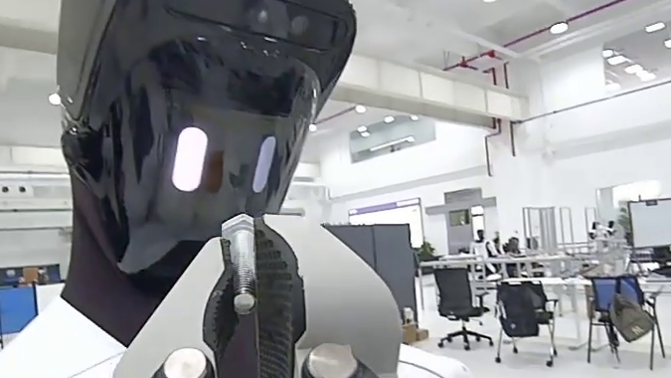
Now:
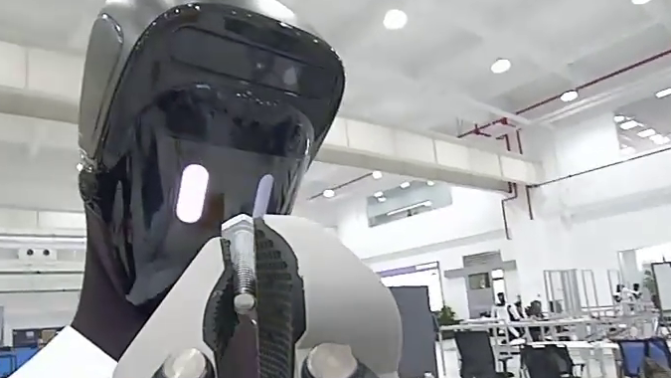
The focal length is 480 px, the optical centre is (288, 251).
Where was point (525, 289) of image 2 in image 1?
[503, 226]
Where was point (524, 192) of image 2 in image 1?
[508, 128]
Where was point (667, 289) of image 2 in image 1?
[641, 227]
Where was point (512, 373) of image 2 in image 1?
[488, 308]
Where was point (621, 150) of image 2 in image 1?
[607, 86]
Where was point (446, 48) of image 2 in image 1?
out of view
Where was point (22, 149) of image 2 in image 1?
out of view
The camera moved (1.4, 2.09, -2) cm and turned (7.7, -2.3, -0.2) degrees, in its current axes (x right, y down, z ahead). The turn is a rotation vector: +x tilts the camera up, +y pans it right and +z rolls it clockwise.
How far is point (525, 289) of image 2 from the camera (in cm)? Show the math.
Same point in image 1: (503, 226)
Lens distortion: small
With the camera's turn undone = (503, 226) rotated by (-7.7, 2.3, 0.2) degrees = (527, 292)
Parallax in y = 292 - 289 = 3 px, too small to triangulate
Estimated depth ≈ 602.9 cm
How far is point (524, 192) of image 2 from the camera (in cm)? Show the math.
Same point in image 1: (508, 128)
Lens distortion: small
With the camera's turn undone = (508, 128) rotated by (-7.7, 2.3, 0.2) degrees = (526, 194)
Parallax in x = 526 - 524 = 2 px, too small to triangulate
Estimated depth ≈ 670.3 cm
